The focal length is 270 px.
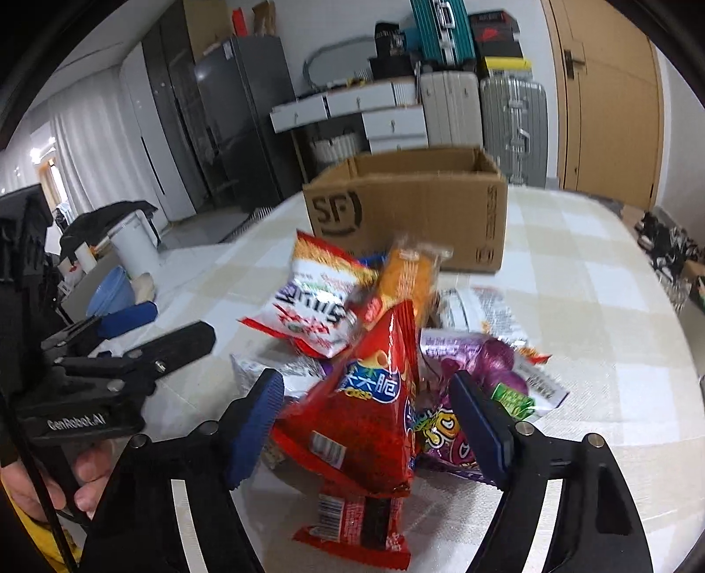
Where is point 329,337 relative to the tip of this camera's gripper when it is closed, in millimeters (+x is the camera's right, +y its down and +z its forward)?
(-24, -15, 49)

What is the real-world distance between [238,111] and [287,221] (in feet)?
5.66

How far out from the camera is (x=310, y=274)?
18.7 centimetres

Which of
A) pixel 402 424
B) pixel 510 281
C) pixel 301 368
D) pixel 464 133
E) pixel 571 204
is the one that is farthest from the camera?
pixel 464 133

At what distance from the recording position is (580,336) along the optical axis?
0.18 metres

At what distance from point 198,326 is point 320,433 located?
3.26 inches

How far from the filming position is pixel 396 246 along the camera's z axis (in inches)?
9.48

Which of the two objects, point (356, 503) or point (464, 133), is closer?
point (356, 503)

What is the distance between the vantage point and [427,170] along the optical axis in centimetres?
34.3

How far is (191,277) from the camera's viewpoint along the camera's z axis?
613 millimetres

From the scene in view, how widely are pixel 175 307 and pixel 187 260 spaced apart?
0.47 m

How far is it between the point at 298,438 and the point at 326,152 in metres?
1.74

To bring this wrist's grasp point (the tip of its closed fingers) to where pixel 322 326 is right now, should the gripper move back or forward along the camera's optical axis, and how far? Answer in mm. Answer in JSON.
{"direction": "forward", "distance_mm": 48}

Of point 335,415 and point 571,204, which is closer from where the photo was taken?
point 335,415

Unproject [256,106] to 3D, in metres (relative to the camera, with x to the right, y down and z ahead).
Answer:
(-0.747, -1.371, 1.371)

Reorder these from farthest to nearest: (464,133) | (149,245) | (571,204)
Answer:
1. (464,133)
2. (149,245)
3. (571,204)

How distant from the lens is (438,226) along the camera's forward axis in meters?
0.24

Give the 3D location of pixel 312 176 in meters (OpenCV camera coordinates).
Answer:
(-0.390, -0.957, 1.828)

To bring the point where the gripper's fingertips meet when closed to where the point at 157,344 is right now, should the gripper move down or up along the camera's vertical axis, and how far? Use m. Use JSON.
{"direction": "up", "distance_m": 0.018}

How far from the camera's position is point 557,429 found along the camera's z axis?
0.14m

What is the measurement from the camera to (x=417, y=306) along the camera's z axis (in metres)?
0.19

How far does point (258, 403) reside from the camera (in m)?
0.08

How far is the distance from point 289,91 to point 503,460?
2.39 meters

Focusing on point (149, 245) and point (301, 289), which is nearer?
point (301, 289)

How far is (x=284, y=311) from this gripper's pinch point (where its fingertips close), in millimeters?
81

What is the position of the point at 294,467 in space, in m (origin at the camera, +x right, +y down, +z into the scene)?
(-0.048, 0.112, 0.158)

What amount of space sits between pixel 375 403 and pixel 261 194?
217.3 cm
